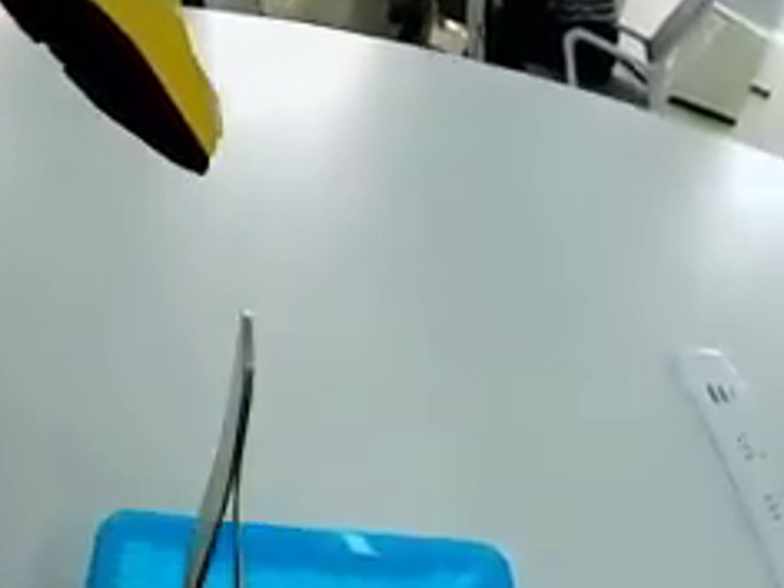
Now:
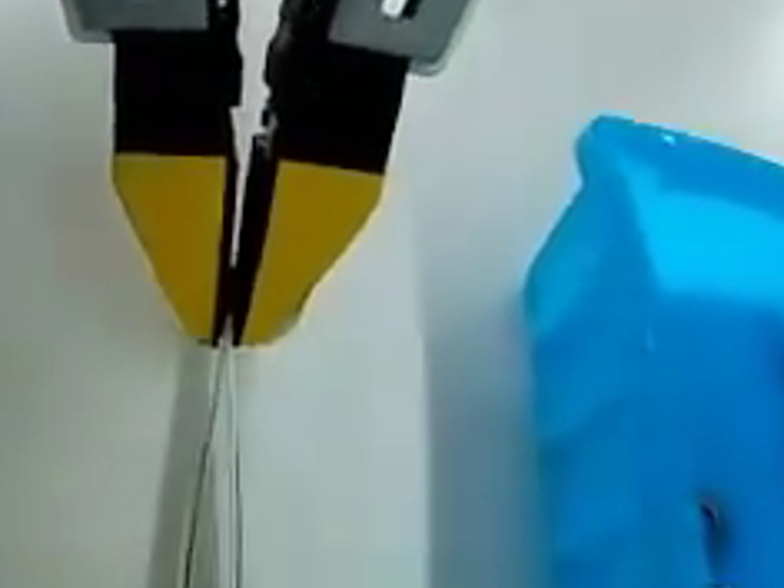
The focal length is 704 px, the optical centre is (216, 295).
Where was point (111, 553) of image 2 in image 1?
out of view
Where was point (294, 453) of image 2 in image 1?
out of view
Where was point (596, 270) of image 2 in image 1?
out of view
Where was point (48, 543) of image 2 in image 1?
out of view
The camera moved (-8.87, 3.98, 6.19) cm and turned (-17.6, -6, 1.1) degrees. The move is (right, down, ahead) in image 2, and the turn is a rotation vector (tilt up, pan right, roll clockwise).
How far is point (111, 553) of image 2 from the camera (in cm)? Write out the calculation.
Match in image 1: out of view, so can't triangulate
Depth ≈ 13.4 cm
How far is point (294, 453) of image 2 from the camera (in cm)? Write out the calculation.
Match in image 1: out of view, so can't triangulate
Depth ≈ 14.7 cm
